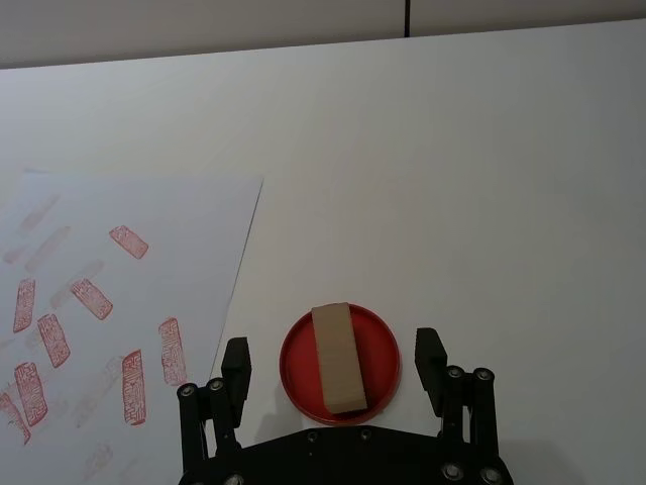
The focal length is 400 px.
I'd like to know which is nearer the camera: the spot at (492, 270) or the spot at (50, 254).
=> spot at (492, 270)
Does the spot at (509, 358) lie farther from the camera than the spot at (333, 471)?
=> yep
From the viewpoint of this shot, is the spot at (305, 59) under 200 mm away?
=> nope
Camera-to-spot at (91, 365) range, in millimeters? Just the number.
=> 237
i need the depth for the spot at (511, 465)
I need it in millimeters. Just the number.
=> 183
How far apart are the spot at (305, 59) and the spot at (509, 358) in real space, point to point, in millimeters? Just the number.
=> 304
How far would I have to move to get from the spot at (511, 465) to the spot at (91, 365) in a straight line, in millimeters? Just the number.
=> 235
